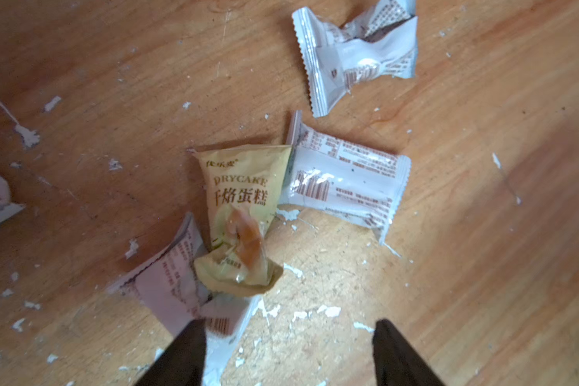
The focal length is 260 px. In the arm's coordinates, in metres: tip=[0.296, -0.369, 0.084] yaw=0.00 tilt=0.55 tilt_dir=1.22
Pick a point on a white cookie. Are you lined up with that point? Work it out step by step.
White cookie: pixel (168, 284)
Going straight down, the gripper lands at: (271, 296)
Offset right in the image ≈ -0.052 m
Offset up in the image ≈ 0.003 m
Image right, in the arm's axes = (cos(yaw), sin(yaw)) = (cos(0.00), sin(0.00)) = (1.000, 0.000)
Image up, in the arm's axes = (-sin(yaw), cos(yaw)) = (0.000, 1.000)
Move = offset right × image right + offset up × image up = -0.052 × (1.000, 0.000) + 0.003 × (0.000, 1.000) = (-0.052, 0.003) m
New position = tip + move = (0.296, -0.369) + (-0.052, 0.003) = (0.244, -0.366) m
Length of the move = √((-0.052)² + 0.003²) = 0.052 m
Lined up (within 0.02 m)? 0.052 ≥ 0.02, so no
